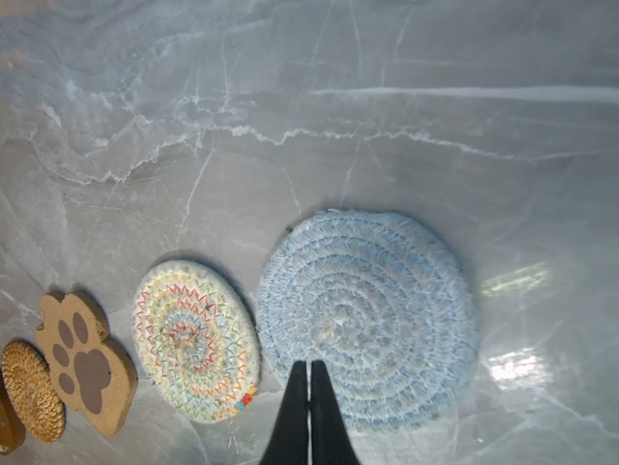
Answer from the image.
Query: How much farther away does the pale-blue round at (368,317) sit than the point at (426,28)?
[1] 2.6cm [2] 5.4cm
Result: 1
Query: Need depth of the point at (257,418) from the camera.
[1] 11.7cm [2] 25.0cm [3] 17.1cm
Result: 3
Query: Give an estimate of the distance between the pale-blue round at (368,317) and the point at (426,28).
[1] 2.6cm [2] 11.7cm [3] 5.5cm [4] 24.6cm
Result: 2
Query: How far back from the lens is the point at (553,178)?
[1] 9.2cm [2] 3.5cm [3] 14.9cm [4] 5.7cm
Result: 1
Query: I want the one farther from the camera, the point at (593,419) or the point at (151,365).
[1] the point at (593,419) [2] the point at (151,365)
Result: 2
